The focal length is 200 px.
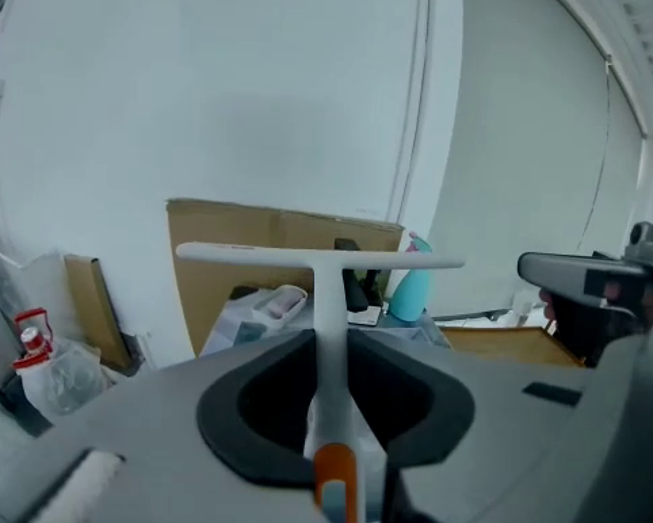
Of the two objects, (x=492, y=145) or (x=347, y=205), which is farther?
(x=492, y=145)

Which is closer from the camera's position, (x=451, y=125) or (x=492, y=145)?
(x=451, y=125)

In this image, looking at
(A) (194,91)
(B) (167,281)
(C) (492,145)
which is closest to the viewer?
(A) (194,91)

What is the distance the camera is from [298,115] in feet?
1.243

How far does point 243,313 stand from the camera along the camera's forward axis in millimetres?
429

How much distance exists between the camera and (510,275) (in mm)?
951

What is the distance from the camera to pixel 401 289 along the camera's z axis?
0.476 meters

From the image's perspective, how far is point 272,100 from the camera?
357mm

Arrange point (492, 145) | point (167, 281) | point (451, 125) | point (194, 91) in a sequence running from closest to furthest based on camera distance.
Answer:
1. point (194, 91)
2. point (451, 125)
3. point (167, 281)
4. point (492, 145)

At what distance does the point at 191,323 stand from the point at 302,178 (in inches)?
22.61

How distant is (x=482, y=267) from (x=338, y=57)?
1.071 metres

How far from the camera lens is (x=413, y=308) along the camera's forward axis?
0.471 meters

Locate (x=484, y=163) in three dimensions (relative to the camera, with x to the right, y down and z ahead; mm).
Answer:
(644, -378, 644)

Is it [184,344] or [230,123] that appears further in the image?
[184,344]

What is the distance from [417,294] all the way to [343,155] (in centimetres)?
37.1

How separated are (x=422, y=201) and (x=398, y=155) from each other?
132 mm

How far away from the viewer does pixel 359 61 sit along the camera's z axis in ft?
1.076

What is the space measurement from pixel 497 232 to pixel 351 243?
85.9 centimetres

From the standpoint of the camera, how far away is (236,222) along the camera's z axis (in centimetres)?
46.2

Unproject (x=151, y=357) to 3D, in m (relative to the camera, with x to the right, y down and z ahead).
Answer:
(-0.749, 0.439, 0.700)

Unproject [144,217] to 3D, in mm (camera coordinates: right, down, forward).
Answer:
(-503, -105, 443)

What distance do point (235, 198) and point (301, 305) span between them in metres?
0.298

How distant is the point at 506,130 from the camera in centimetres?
58.1
